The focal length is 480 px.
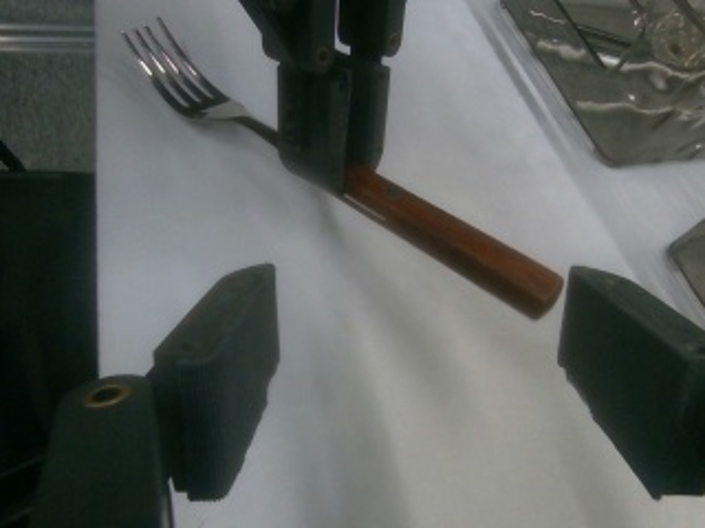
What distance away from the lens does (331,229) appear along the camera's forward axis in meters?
0.193

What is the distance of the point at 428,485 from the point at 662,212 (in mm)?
190

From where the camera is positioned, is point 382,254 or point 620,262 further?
point 620,262

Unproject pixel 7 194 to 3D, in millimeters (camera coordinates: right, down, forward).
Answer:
(-187, -38, 269)

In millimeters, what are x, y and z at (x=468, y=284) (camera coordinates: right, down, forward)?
(47, 8, 192)

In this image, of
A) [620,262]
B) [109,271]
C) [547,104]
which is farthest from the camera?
[547,104]

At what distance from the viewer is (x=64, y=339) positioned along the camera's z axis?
0.205m

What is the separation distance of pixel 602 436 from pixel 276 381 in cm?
11.9

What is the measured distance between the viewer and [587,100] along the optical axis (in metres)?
0.252

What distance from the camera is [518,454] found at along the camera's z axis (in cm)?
16.1

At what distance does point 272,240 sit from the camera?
0.185 m

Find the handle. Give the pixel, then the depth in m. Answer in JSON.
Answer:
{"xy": [450, 240], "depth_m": 0.147}

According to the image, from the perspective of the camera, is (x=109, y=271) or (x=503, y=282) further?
(x=109, y=271)

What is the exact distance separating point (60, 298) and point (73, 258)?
2.5 centimetres

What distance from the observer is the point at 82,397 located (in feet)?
0.216

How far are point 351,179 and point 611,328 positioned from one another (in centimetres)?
10.2

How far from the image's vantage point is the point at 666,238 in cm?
23.1

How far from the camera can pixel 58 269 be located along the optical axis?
226 mm
